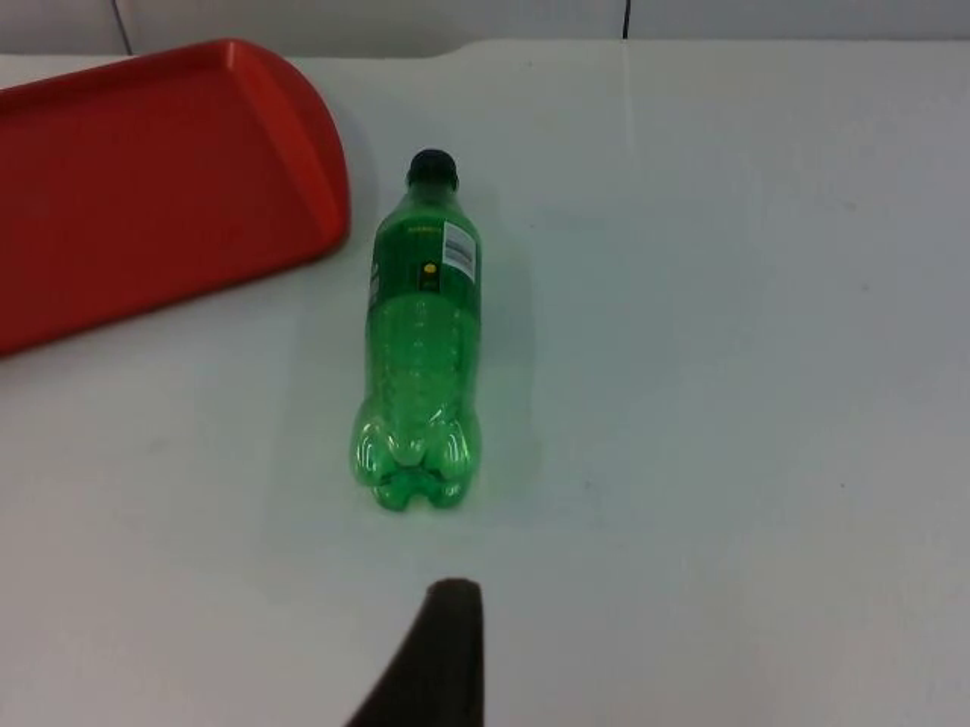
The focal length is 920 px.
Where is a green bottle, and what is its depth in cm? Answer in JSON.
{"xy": [416, 430], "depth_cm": 42.5}
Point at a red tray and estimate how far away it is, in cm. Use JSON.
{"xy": [173, 174], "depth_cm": 62.1}
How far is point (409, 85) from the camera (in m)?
0.693
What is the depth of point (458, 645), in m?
0.092
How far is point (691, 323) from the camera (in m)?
0.534
